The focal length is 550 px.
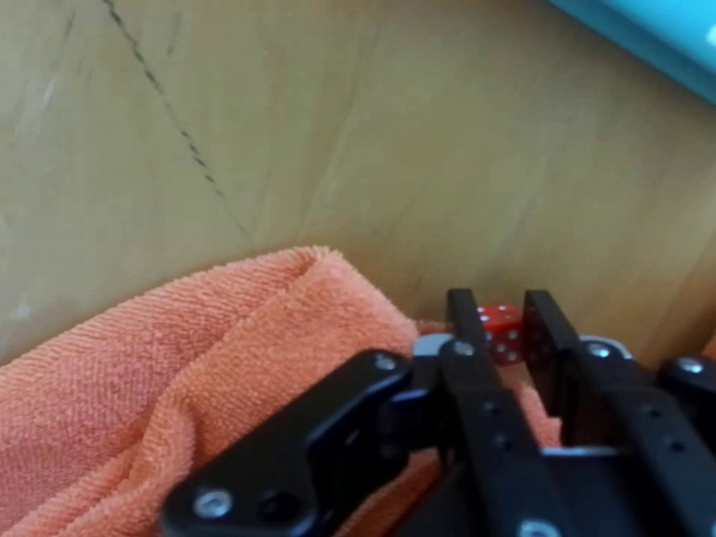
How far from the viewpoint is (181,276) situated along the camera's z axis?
17.4cm

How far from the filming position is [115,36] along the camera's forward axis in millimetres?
155

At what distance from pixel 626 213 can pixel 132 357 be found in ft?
0.52

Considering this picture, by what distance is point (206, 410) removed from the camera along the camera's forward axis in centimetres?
16.5

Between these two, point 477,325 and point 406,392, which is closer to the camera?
point 406,392

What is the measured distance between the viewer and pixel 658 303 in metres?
0.18

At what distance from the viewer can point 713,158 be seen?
0.536 feet

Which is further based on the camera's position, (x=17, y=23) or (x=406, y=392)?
(x=17, y=23)

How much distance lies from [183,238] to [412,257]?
7.0 cm

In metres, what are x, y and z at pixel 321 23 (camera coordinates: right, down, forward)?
(-0.010, -0.068, 0.154)

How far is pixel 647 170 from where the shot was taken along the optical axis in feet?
0.54

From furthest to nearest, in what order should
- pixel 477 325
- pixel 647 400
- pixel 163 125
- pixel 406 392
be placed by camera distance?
pixel 163 125, pixel 477 325, pixel 406 392, pixel 647 400

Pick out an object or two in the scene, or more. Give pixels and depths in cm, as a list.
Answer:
- orange cloth (274, 336): 16.3 cm
- red die (503, 336): 16.2 cm
- pale wooden tabletop (365, 163): 16.4 cm

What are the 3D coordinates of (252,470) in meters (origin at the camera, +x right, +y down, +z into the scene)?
(-0.017, 0.032, 0.089)

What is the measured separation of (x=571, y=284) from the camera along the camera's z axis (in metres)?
0.17

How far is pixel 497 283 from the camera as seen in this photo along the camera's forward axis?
174 mm

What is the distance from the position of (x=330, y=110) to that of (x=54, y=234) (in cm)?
9.0

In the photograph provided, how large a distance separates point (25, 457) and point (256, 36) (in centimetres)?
14.3
